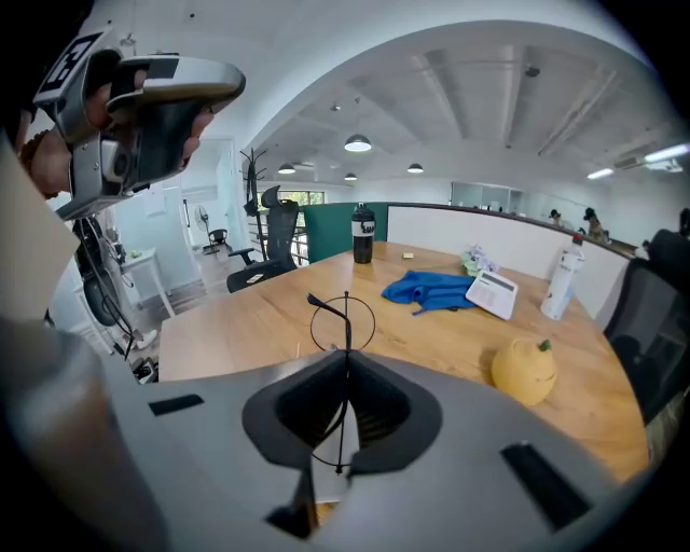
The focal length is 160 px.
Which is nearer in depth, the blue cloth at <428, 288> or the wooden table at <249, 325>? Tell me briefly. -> The wooden table is nearer.
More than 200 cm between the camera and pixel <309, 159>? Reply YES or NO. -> YES
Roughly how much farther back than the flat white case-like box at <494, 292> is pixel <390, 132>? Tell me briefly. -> It's 367.2 cm farther away.
